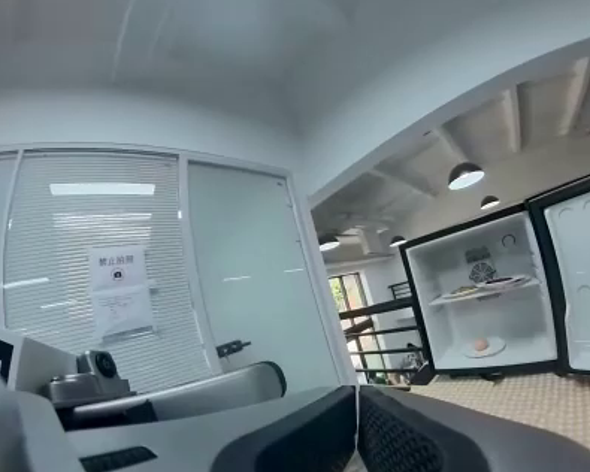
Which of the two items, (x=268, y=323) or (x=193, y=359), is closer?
(x=193, y=359)

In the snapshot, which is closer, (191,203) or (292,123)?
(191,203)

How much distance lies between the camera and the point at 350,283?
4.781m

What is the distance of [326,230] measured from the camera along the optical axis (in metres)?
4.910

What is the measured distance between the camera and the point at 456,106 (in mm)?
1216

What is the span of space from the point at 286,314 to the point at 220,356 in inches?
22.22

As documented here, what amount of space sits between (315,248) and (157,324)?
1.345 meters

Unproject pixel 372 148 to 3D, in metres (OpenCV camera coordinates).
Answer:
(0.572, -0.701, 1.680)

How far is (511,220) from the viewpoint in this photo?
423mm

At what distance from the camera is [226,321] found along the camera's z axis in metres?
1.409

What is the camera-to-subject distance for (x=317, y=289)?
188.4 centimetres

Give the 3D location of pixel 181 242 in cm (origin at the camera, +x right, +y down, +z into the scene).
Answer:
(-73.0, 2.6, 146.6)

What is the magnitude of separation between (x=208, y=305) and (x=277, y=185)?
3.964 feet

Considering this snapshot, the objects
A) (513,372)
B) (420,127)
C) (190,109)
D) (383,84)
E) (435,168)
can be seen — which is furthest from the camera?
(435,168)

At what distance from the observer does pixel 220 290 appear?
58.27 inches

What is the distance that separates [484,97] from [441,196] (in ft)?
13.984

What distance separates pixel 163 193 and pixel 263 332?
45.31 inches

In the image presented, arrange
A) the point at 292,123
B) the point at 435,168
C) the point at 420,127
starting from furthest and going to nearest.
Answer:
the point at 435,168 → the point at 292,123 → the point at 420,127

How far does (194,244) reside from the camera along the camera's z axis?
59.67 inches

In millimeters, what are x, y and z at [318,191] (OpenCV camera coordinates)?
(217, -420, 2166)

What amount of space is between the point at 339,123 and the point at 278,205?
0.933 m

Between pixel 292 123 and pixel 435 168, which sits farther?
pixel 435 168

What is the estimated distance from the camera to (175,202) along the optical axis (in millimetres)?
1545
